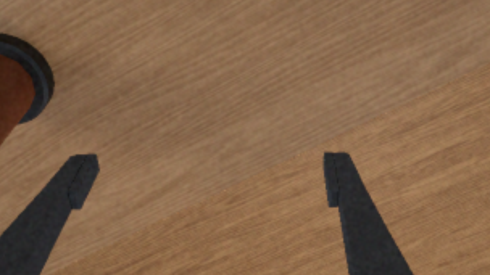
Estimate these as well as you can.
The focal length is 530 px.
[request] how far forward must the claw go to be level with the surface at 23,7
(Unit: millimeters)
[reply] 340 mm
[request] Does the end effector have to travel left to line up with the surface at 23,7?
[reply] yes
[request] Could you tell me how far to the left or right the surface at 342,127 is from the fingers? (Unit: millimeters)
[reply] right: 88 mm
